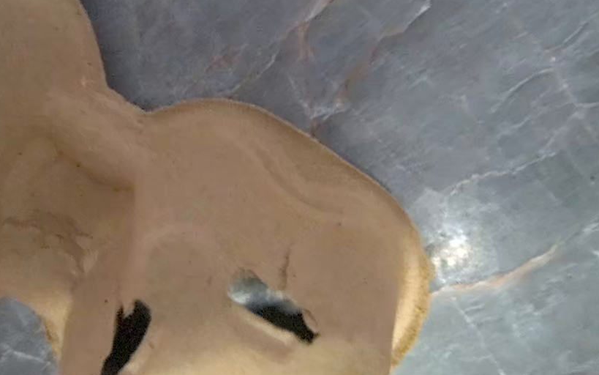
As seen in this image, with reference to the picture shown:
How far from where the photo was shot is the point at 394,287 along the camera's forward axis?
0.124 meters

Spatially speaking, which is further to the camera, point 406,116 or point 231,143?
point 406,116

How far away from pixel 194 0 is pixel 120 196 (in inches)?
2.16

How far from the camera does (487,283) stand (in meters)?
0.153

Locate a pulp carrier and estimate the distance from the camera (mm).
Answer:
(68,188), 135 mm

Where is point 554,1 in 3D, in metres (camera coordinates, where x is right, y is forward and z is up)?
(0.065, 0.135, 0.045)

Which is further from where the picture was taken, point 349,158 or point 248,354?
point 349,158

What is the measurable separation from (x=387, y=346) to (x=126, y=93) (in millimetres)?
94

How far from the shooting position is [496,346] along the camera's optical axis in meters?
0.157

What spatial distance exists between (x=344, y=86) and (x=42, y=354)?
127mm

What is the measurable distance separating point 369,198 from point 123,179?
0.215ft

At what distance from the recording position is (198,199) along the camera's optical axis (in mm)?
110

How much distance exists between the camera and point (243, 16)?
0.440 feet

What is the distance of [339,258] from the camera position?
0.117 metres

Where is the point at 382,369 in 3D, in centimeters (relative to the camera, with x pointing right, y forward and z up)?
(1.7, 11.0, -3.7)

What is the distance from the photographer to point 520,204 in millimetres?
147

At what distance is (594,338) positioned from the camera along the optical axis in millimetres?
157
